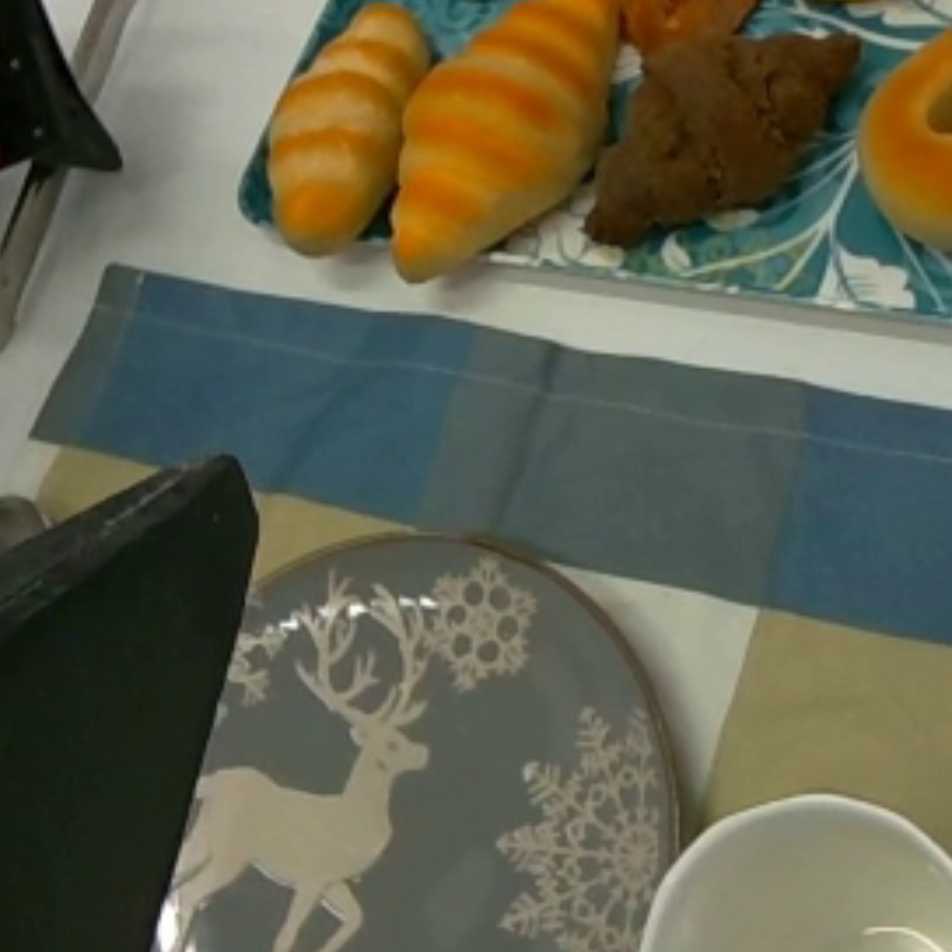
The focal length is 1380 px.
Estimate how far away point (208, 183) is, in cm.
63.1
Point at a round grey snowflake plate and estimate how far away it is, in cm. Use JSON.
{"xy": [435, 820], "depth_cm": 44.7}
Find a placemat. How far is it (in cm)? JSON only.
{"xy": [841, 586], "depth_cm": 44.8}
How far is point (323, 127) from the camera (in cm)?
56.4
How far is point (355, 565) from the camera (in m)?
0.493
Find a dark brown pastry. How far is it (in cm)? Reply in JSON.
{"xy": [722, 113], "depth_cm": 49.6}
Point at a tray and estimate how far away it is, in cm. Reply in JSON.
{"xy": [824, 246], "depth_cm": 51.3}
